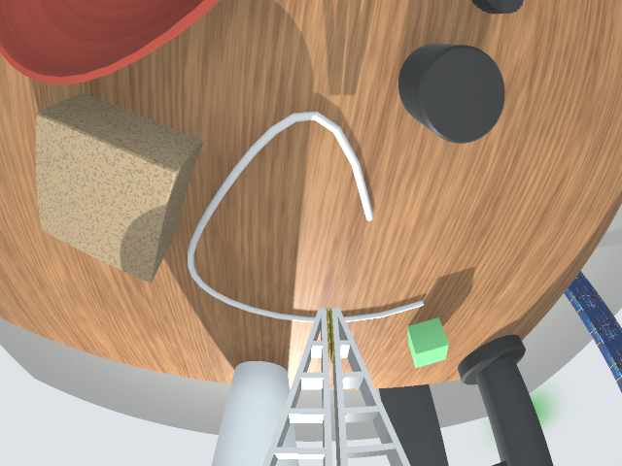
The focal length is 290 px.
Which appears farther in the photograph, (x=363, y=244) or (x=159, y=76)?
(x=363, y=244)

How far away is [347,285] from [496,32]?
0.178 meters

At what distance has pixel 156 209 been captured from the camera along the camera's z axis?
107 millimetres

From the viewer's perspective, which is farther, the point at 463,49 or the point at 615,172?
the point at 615,172

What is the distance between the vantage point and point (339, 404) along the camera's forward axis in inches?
3.78

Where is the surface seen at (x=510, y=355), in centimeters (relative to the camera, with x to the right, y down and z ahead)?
(23.2, 14.3, 25.3)

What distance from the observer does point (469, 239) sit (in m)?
0.171

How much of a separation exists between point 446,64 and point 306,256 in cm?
12.9

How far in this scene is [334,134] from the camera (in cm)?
12.6

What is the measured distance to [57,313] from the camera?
21.8cm

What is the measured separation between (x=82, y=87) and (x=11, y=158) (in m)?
0.096

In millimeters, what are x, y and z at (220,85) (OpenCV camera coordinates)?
(-41, -67, 113)

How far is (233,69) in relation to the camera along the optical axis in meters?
0.109

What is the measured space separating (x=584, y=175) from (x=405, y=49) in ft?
0.556

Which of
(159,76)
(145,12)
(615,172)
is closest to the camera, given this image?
(145,12)

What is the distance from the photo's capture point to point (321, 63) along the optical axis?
0.358ft

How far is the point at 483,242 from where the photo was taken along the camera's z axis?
0.567 ft
